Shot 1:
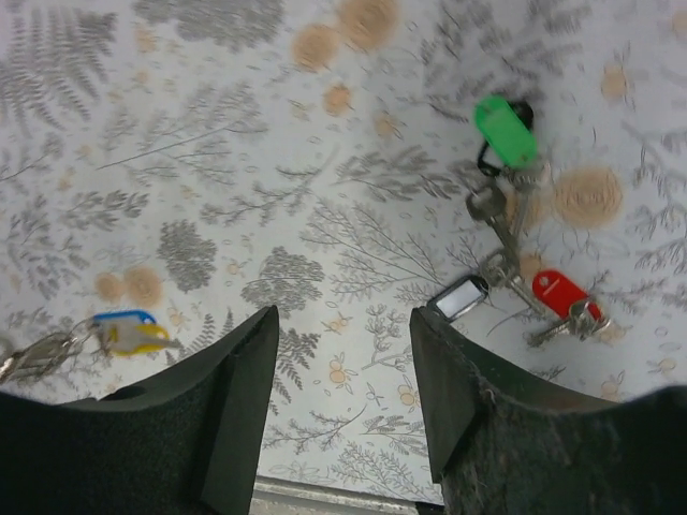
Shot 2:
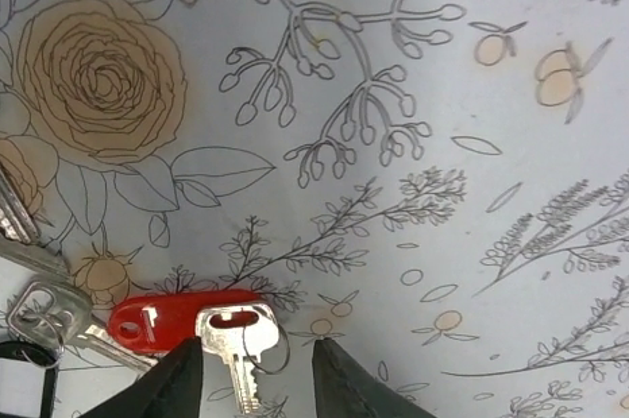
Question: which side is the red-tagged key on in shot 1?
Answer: Right.

